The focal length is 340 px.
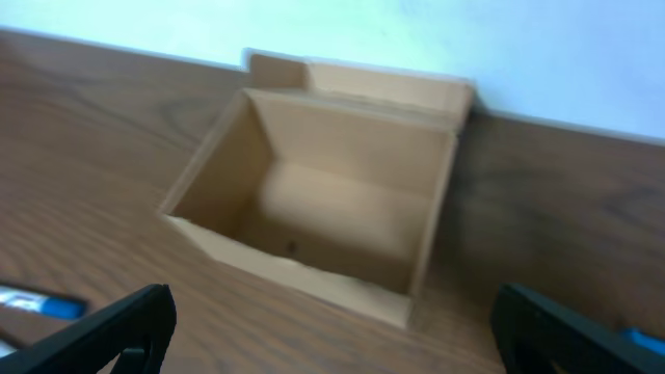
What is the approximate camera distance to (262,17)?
15.65 inches

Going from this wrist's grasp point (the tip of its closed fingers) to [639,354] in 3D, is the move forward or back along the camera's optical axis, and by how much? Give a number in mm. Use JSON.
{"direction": "back", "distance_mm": 35}

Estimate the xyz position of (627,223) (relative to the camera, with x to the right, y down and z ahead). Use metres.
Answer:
(0.269, 0.035, 0.302)

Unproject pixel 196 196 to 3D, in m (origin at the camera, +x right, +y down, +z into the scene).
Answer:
(-0.109, 0.009, 0.278)

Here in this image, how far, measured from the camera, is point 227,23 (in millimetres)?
427

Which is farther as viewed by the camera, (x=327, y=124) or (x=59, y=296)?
(x=59, y=296)

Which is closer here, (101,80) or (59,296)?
(59,296)

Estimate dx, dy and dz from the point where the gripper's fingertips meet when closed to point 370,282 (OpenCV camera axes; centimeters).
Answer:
(3.7, 5.2, 20.9)

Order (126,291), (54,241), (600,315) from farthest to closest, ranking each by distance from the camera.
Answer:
(54,241) → (126,291) → (600,315)

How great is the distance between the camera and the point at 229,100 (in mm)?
453

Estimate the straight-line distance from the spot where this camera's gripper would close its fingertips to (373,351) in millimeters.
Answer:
207

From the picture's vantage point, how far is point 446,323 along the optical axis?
0.278m

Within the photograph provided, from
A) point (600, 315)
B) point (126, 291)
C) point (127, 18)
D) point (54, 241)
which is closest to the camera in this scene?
point (600, 315)

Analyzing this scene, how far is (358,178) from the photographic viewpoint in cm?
35.9

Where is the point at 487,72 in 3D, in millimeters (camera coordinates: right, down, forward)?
(165, -118, 348)

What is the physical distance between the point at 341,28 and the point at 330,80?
0.074m

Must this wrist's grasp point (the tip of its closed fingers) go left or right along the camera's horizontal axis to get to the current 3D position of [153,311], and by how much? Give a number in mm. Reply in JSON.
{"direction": "left", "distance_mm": 45}

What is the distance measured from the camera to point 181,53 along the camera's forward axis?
511mm

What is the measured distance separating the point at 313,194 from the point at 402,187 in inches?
3.67

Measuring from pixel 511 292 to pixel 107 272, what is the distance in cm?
37.8

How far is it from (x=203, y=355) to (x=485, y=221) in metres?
0.282

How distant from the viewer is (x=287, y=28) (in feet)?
1.309

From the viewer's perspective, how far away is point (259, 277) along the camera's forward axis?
12.50 inches

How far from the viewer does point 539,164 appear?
1.130ft

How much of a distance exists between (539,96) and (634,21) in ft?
0.307

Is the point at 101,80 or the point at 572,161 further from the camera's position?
the point at 101,80

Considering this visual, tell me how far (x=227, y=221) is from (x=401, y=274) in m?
0.173
